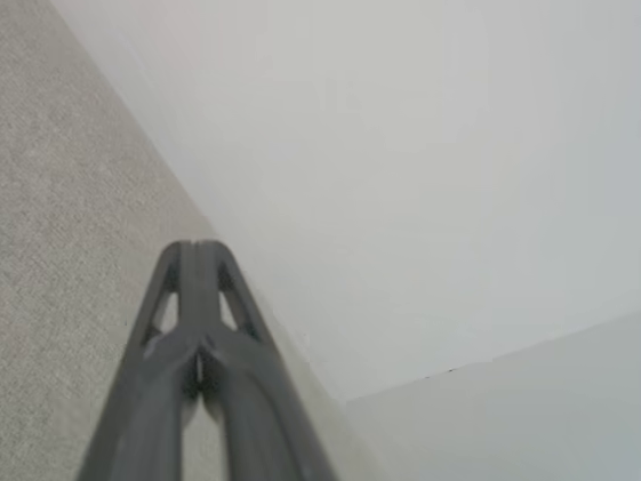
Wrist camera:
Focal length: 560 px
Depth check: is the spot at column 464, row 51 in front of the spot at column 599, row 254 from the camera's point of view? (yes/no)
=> yes
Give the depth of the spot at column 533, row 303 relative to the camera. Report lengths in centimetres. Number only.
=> 81.6
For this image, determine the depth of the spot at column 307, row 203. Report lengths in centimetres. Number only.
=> 68.8
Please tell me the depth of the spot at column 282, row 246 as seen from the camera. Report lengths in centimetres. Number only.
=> 72.6
